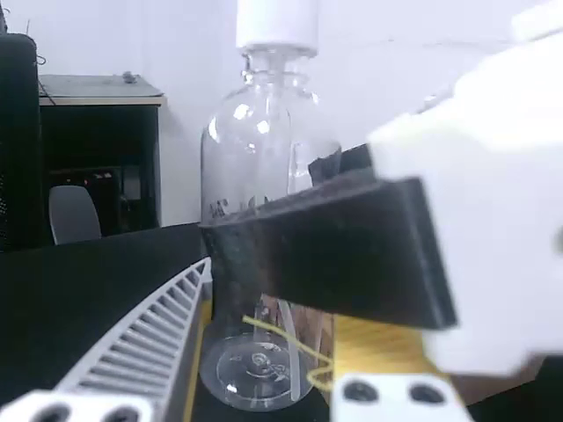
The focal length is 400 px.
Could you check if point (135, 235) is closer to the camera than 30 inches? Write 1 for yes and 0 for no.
1

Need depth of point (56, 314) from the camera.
13.4 inches

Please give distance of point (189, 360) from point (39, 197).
19.3 inches

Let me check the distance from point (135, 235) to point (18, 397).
9.8 inches

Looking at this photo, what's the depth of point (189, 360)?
3.8 inches

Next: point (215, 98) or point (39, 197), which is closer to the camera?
Point (39, 197)

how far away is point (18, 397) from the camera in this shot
10.2 inches

